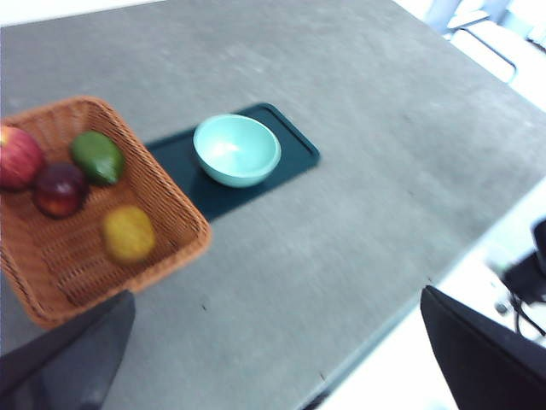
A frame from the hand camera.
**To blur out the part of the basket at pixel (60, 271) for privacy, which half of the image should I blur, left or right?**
left

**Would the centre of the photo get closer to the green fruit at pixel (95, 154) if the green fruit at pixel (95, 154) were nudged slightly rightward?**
yes

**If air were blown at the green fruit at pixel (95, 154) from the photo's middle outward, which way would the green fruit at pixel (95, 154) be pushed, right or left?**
left

